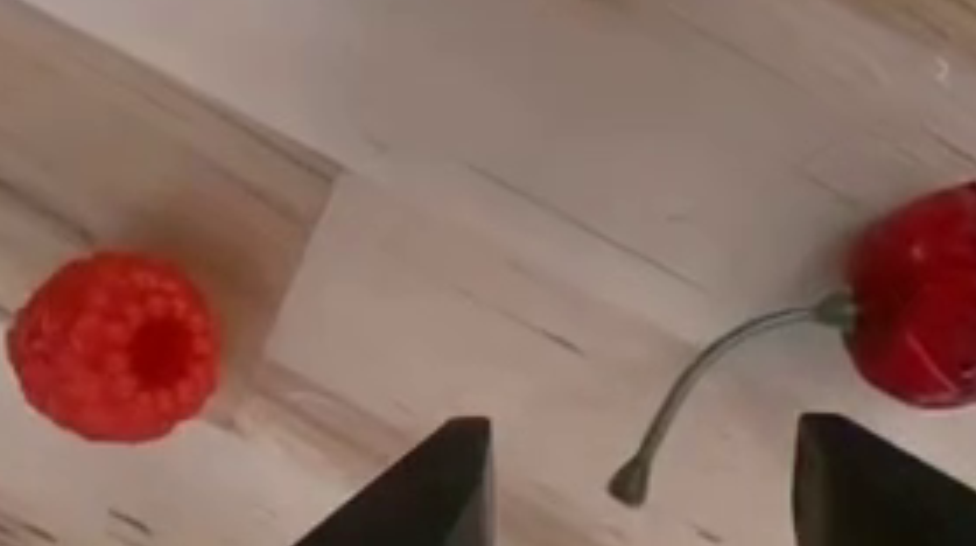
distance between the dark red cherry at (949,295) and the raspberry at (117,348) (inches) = 3.6
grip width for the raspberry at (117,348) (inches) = 1.0
